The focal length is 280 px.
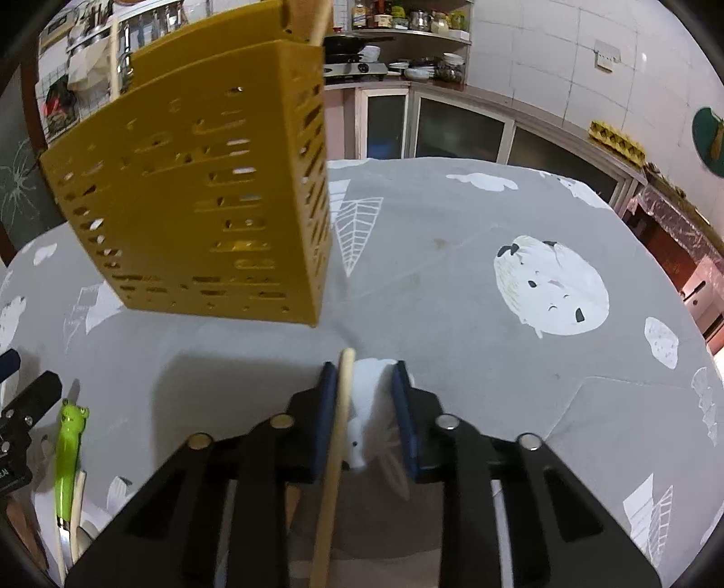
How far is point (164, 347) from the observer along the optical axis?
130 mm

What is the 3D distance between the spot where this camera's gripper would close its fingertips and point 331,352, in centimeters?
2.0

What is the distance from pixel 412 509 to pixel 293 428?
2.42 inches

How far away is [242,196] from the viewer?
90 millimetres

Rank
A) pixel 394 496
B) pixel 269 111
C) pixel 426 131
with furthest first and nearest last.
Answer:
pixel 426 131 → pixel 394 496 → pixel 269 111

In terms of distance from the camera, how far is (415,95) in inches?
41.74

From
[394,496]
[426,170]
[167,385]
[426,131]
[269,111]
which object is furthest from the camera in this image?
[426,131]

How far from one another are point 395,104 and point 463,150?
38.9cm

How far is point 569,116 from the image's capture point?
0.929m

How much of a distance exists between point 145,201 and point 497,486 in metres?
0.193

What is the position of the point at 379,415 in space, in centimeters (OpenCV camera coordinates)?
(0.7, 5.1, 11.3)

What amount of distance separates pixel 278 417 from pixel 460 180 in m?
0.253

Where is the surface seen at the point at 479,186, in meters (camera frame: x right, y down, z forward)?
(0.112, -0.107, 0.238)

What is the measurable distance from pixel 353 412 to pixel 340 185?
184 millimetres

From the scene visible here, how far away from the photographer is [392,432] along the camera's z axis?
108 mm

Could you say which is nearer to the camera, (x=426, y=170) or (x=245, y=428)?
(x=245, y=428)

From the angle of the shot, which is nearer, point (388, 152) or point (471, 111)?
point (471, 111)

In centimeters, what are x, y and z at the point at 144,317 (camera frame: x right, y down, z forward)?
(-14.5, 1.3, 14.3)

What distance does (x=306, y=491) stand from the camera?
0.297 feet

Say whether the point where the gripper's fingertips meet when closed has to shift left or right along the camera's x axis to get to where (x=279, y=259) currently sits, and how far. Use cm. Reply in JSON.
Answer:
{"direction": "left", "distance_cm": 3.6}

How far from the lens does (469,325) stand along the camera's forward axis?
142 millimetres

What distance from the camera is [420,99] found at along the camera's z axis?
1.059 meters

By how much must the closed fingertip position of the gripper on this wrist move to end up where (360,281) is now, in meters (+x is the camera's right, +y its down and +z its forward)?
(-0.002, -0.046, 0.033)

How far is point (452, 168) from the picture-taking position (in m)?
0.259

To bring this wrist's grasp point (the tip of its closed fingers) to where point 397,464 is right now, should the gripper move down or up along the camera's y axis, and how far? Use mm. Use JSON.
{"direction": "down", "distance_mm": 32}

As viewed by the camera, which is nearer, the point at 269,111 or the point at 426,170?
the point at 269,111

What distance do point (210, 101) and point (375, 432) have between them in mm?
138
